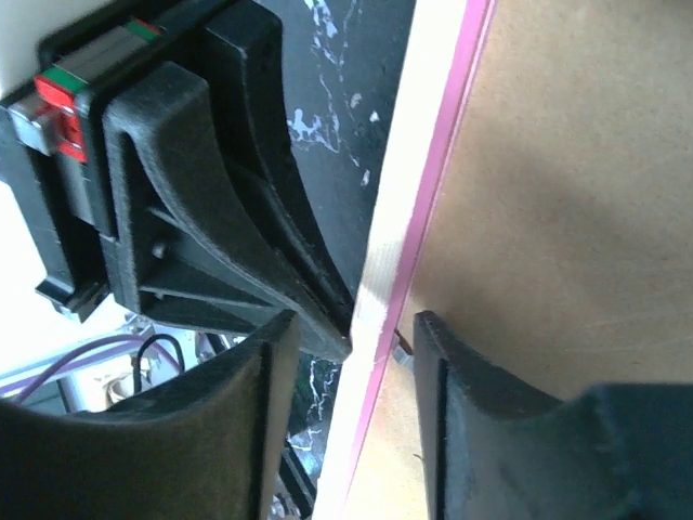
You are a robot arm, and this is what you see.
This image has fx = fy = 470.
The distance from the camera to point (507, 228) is 11.9 centimetres.
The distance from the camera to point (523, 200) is 11.3 centimetres.
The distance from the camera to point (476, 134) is 11.8 centimetres.
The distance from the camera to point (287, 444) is 33.7 centimetres.
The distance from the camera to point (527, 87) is 10.3 centimetres.
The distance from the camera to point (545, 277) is 11.4 centimetres.
